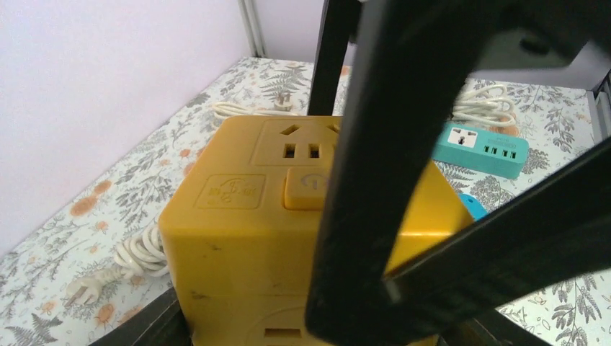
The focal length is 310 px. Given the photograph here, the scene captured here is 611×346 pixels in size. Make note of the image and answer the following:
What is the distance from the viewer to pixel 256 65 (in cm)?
74.9

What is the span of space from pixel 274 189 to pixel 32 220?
1.876ft

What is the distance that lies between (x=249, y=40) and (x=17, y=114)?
0.52 m

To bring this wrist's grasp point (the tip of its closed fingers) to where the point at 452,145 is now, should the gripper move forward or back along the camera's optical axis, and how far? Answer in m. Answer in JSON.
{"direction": "forward", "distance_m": 0.325}

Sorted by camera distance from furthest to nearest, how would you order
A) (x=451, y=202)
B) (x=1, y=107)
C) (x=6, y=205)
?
(x=6, y=205), (x=1, y=107), (x=451, y=202)

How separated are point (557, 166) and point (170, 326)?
50.1 centimetres

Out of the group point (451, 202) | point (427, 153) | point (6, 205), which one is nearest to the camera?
point (427, 153)

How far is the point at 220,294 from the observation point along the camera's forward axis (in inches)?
2.45

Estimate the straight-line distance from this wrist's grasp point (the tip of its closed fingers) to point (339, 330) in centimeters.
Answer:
3.2

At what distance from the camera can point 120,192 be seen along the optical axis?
0.50 metres

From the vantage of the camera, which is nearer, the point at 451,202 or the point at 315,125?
the point at 451,202

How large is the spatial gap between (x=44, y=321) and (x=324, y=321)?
45.2cm

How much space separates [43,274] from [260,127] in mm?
478

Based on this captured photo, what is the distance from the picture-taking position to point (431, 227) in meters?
0.06

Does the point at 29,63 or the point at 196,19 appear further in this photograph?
the point at 196,19

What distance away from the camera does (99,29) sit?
18.81 inches

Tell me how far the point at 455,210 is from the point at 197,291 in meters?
0.06

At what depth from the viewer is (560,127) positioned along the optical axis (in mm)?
457

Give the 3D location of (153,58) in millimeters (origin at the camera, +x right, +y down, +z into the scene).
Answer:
(-283, -211, 573)

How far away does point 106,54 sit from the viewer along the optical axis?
0.50 m

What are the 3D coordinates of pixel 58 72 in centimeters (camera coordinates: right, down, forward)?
(-35.7, -14.3, 44.3)

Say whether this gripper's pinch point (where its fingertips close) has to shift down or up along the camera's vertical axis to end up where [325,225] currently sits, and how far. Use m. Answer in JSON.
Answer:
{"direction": "up", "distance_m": 0.025}

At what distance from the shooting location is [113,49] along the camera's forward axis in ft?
1.65

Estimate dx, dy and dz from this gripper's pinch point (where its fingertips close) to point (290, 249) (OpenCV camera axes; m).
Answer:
(-0.005, -0.021, -0.039)

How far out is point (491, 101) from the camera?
1.609ft

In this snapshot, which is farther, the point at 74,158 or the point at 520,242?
the point at 74,158

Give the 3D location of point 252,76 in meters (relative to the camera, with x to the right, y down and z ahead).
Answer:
(-0.124, -0.219, 0.712)
